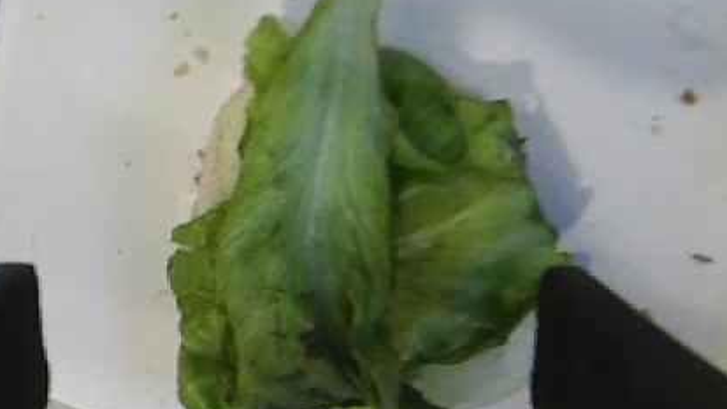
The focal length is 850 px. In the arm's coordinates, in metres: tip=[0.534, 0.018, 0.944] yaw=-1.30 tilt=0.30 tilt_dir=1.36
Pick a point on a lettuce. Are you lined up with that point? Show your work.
Lettuce: at (357, 229)
Spot straight below the gripper: (382, 156)
Error right in the image ≈ -0.005 m
Error up in the image ≈ -0.016 m
Image right, in the arm's axes = (cos(yaw), sin(yaw)) = (cos(-1.30), sin(-1.30)) = (0.267, -0.964)
Image up, in the arm's axes = (-sin(yaw), cos(yaw)) = (0.964, 0.267)
Move = error right · image right + error up · image up = -0.005 · (0.267, -0.964) + (-0.016) · (0.964, 0.267) = (-0.017, 0.001) m
Target = tip + move = (0.534, 0.018) + (-0.017, 0.001) = (0.517, 0.019) m
Length of the move = √((-0.017)² + 0.001²) = 0.017 m
Lined up (within 0.02 m)? 0.017 < 0.02, so yes
